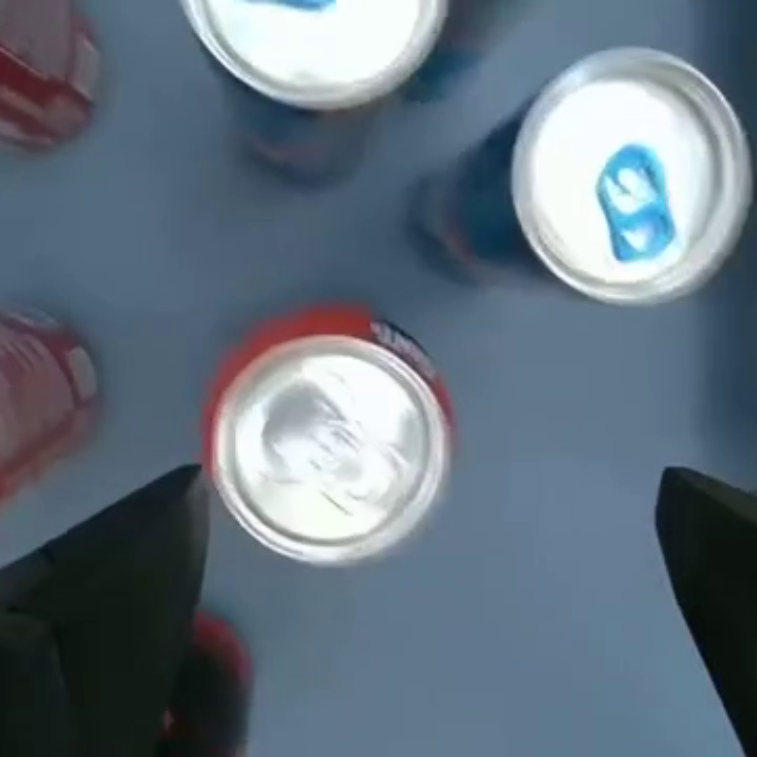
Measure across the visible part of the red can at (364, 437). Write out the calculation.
Real size ~ 5.6 cm
Endpoints: (207, 437), (451, 437)
Apparent size = 451 - 207 = 244 px
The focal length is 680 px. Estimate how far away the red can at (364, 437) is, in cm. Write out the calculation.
Distance from the camera = focal length * real size / apparent size = 680 * 5.6 / 244 = 15.6 cm
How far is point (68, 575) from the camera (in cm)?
6.8
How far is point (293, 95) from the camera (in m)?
0.131
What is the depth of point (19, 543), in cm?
27.1
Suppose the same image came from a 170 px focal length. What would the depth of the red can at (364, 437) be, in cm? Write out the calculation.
Distance from the camera = focal length * real size / apparent size = 170 * 5.6 / 244 = 3.9 cm
